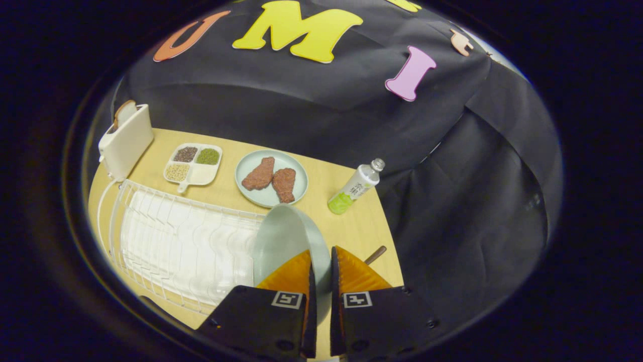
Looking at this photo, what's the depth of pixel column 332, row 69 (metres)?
0.394 metres
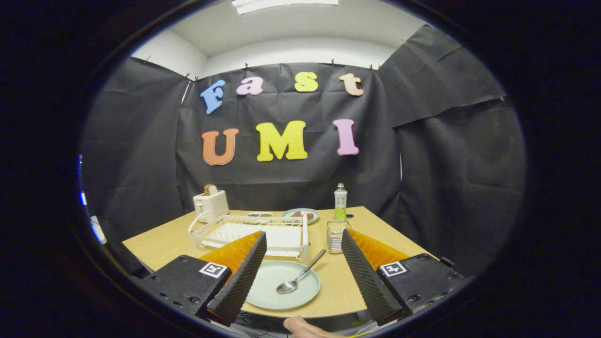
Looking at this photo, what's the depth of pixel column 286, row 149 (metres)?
1.020 metres
